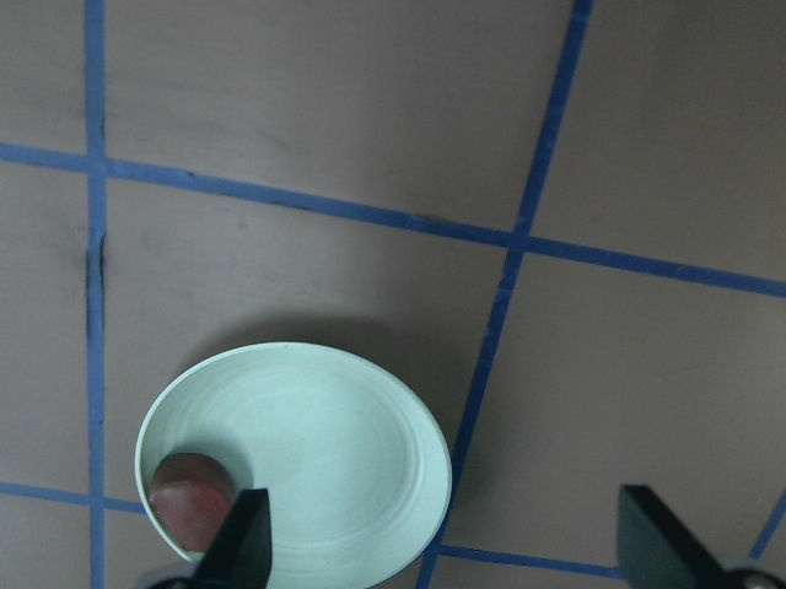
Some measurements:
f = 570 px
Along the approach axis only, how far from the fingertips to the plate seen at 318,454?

215 mm.

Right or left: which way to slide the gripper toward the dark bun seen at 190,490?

Left.

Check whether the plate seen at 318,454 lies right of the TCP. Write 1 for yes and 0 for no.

0

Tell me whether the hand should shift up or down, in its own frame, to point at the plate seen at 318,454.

Down.

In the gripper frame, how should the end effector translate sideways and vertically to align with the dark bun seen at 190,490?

138 mm to the left, 80 mm down.

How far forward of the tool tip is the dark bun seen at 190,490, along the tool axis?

179 mm.

